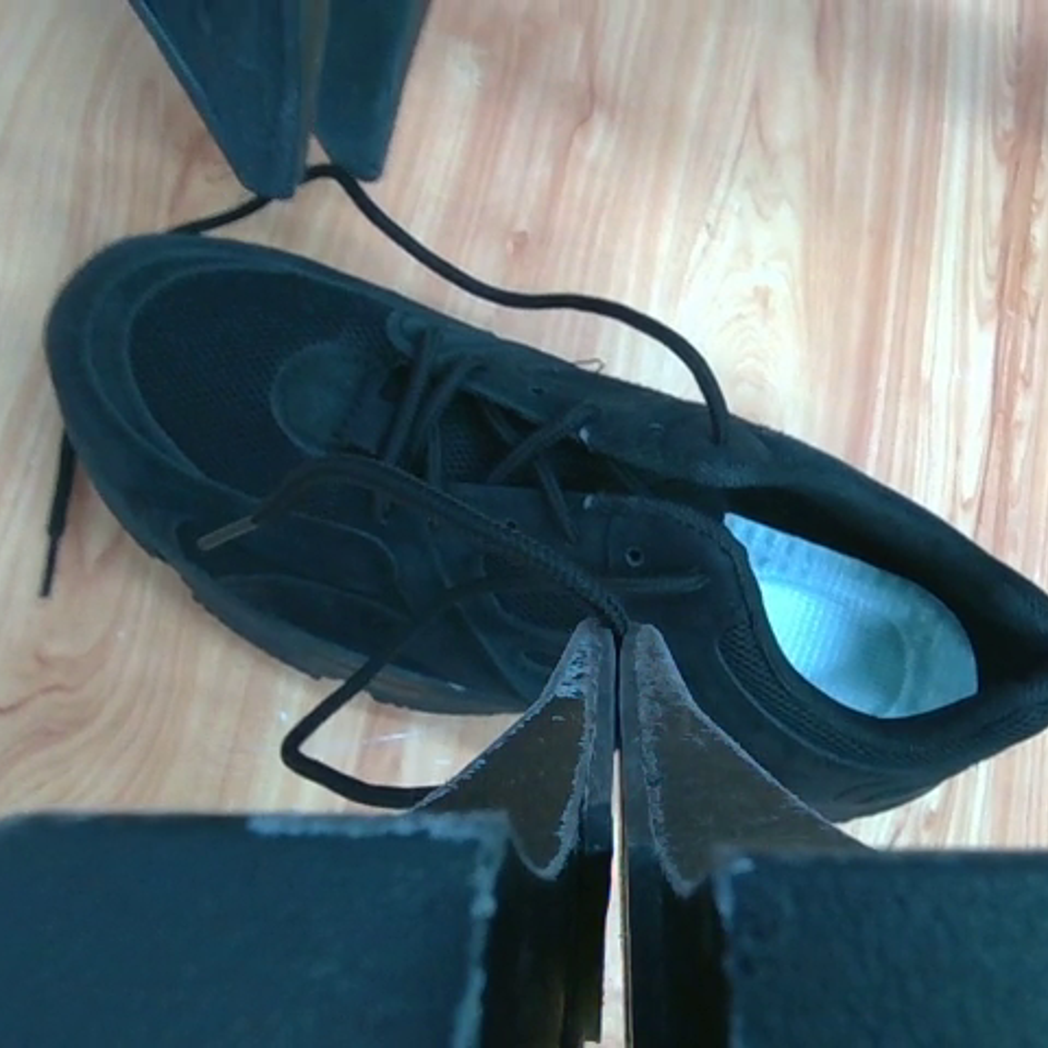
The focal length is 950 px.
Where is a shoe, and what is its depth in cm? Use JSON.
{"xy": [415, 492], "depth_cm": 21.1}
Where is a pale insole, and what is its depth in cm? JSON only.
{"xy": [872, 638], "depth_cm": 27.7}
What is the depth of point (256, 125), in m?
0.20
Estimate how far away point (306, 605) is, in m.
0.24
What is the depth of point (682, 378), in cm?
33.2
